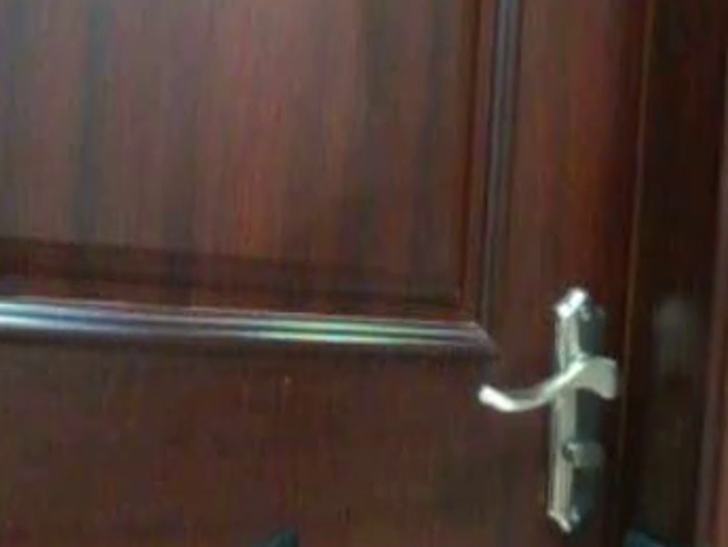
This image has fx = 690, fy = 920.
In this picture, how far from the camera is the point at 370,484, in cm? 52.0cm
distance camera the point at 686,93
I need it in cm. 51.1cm
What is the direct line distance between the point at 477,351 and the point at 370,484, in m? 0.114m
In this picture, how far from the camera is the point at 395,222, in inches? 20.4in
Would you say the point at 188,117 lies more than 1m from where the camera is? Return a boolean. false
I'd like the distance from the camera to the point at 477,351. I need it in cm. 53.5cm
